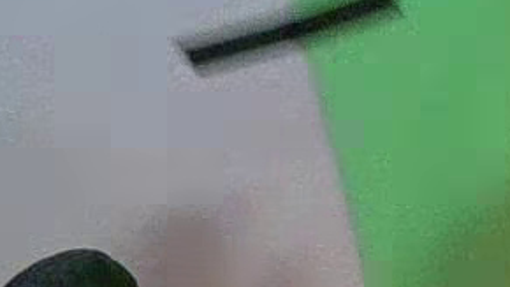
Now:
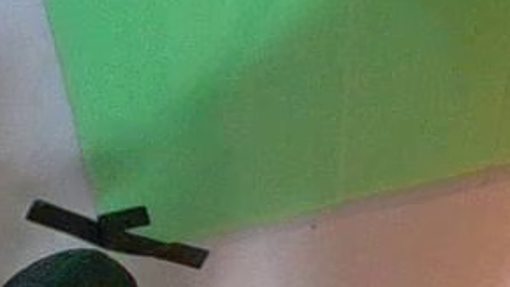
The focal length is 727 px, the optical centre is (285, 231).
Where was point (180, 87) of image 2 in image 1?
[451, 220]
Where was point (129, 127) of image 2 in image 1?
[407, 259]
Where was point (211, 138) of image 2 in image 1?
[480, 264]
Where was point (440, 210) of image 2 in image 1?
out of view
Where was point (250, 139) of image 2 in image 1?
out of view
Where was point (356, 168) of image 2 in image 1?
out of view
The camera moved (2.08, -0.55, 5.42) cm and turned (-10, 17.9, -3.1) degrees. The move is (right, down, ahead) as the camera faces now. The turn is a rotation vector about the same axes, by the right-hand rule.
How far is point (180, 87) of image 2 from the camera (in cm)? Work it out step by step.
Match in image 1: (451, 220)
Lens distortion: small
With the camera's turn undone = (451, 220) rotated by (10, -17.9, 3.1) degrees = (225, 95)
Disparity in x = 225 - 180 = 45 px
Pixels from centre = 225 - 285 = -60 px
Depth = (focal length * move right - pixels from centre * move ahead) / disparity = (727 * 2.08 - (-60) * 5.42) / 45 = (1512.16 - (-325.2)) / 45 = 1837.36 / 45 = 40.8 cm
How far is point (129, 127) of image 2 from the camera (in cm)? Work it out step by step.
Match in image 1: (407, 259)
Lens distortion: small
With the camera's turn undone = (407, 259) rotated by (10, -17.9, 3.1) degrees = (179, 131)
Disparity in x = 179 - 129 = 50 px
Pixels from centre = 179 - 285 = -106 px
Depth = (focal length * move right - pixels from centre * move ahead) / disparity = (727 * 2.08 - (-106) * 5.42) / 50 = (1512.16 - (-574.52)) / 50 = 2086.68 / 50 = 41.7 cm
